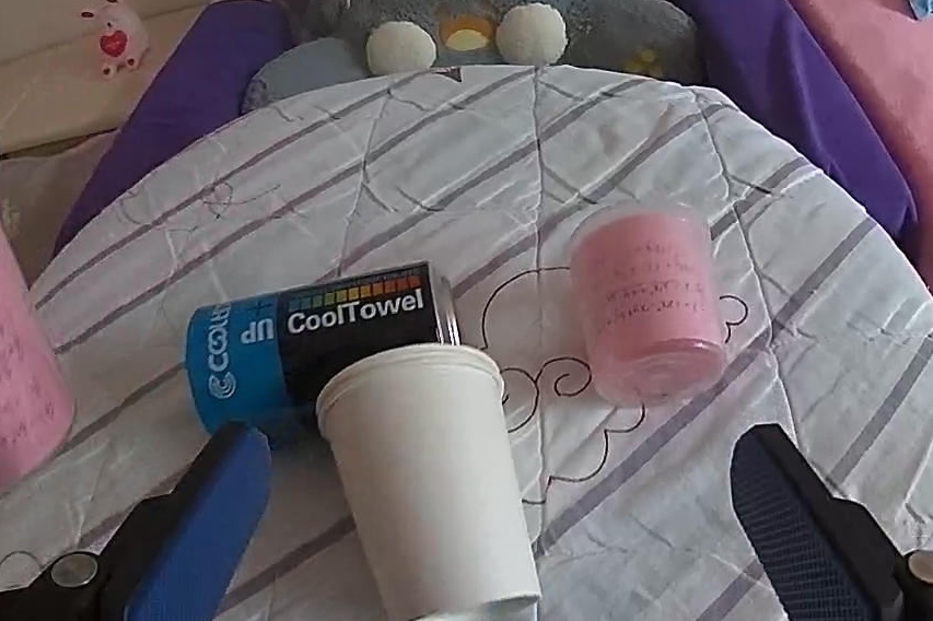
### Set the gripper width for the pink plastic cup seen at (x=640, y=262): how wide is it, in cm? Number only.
5.7

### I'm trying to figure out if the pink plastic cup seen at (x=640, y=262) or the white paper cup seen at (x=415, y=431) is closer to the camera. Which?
white paper cup

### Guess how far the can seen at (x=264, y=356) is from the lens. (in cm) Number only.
25.5

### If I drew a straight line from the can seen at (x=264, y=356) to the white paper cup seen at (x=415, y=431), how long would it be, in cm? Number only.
7.4

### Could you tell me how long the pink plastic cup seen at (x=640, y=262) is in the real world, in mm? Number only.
82

